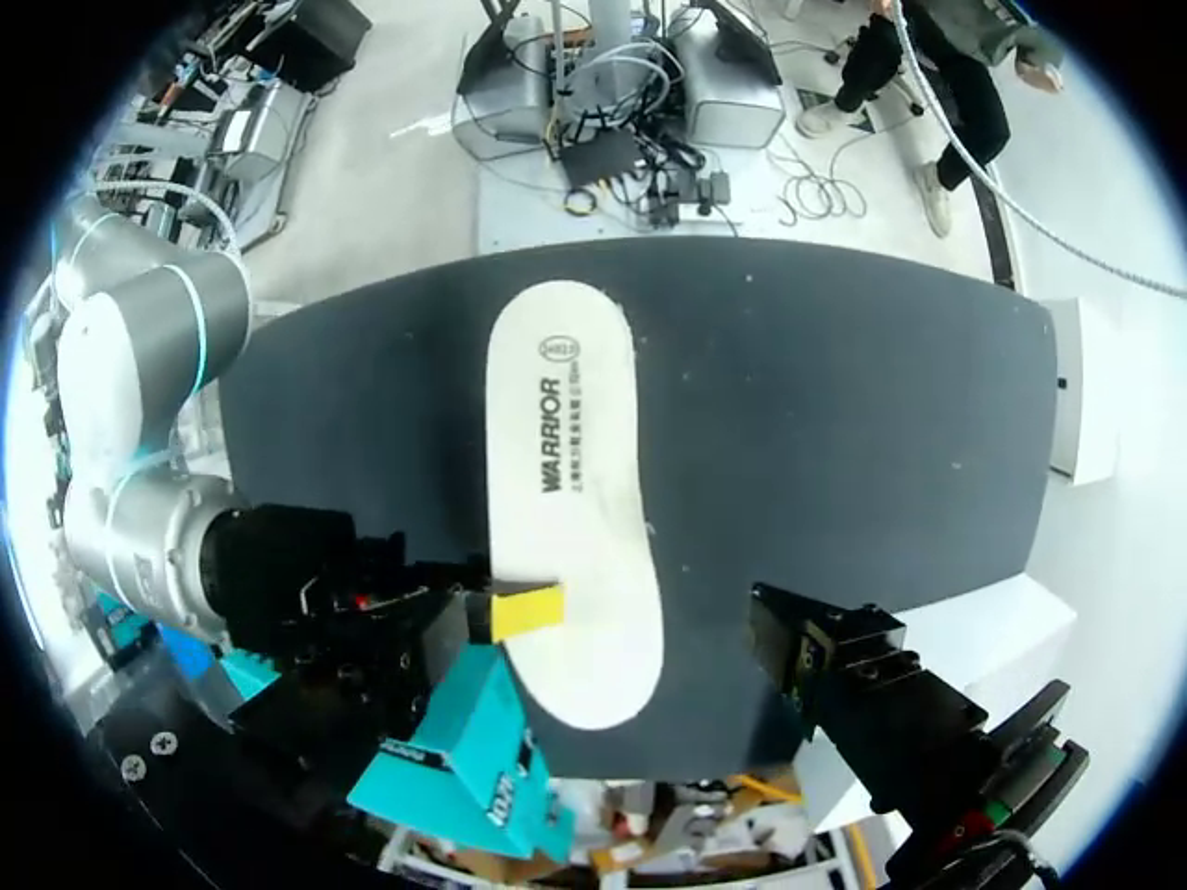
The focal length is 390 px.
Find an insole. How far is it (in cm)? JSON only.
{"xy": [562, 403], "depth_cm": 17.0}
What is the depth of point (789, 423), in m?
0.306
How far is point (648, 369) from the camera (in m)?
0.306
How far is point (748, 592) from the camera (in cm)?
34.5
